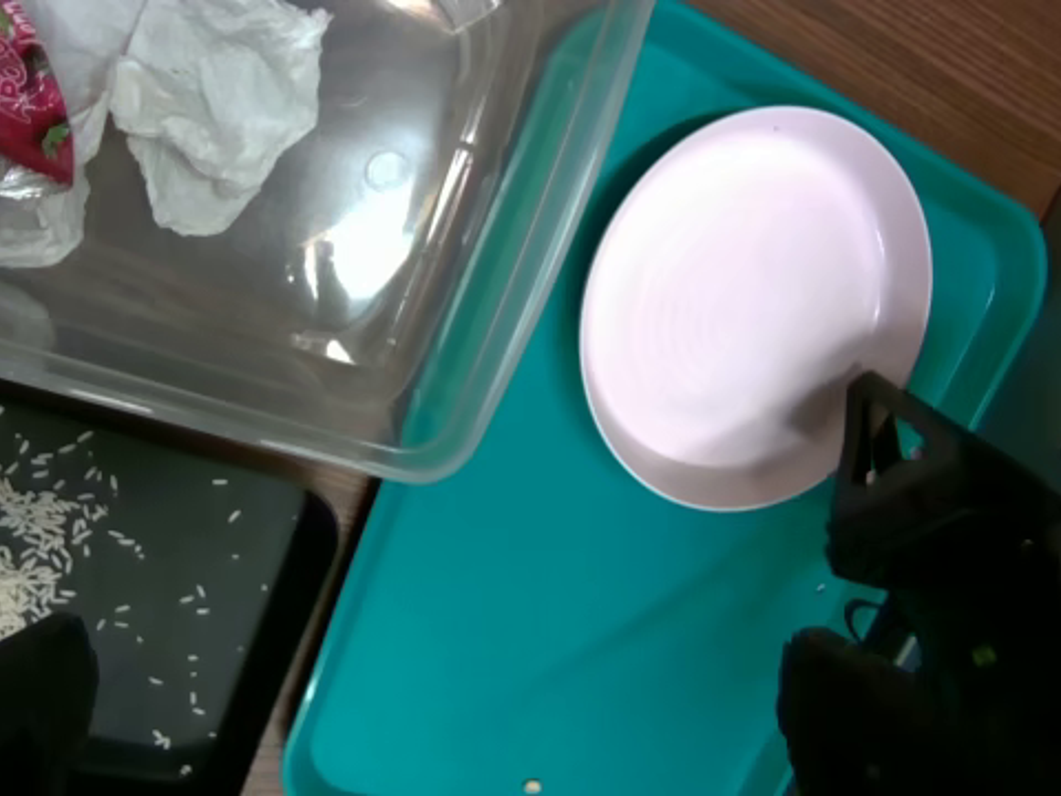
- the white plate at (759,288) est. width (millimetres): 188
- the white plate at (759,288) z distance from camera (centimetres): 35
